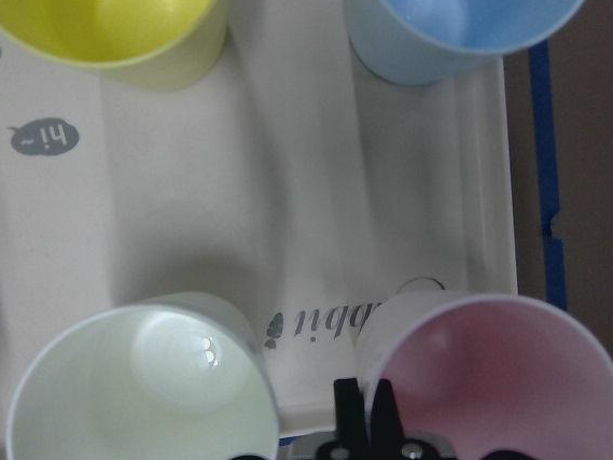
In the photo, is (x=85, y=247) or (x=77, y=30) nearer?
(x=77, y=30)

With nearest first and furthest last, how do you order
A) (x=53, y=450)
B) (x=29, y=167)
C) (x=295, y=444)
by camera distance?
(x=295, y=444)
(x=53, y=450)
(x=29, y=167)

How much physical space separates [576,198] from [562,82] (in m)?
0.06

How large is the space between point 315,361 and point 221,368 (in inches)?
1.69

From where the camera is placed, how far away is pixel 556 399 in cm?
16.9

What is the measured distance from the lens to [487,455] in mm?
109

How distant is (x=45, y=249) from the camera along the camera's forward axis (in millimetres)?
222

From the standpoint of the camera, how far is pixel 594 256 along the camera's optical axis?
0.24m

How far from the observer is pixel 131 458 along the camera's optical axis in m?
0.19

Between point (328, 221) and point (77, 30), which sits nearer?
point (77, 30)

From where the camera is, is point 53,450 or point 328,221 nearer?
point 53,450

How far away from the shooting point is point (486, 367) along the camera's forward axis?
7.99 inches

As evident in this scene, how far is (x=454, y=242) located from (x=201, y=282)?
119 millimetres

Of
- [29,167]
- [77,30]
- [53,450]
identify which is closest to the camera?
[53,450]

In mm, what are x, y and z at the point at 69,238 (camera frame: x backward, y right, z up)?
(-222, -104, -4)

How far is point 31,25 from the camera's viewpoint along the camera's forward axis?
15.6 cm

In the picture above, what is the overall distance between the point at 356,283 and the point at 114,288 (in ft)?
0.36

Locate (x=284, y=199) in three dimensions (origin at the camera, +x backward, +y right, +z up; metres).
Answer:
(-0.228, -0.010, 0.014)

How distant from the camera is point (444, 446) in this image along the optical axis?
125mm

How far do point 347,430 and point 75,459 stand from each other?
9.7 centimetres

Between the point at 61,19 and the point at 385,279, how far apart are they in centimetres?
16.8

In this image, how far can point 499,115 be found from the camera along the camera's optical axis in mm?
233

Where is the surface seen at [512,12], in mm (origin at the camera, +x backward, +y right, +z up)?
(-183, 76, 81)
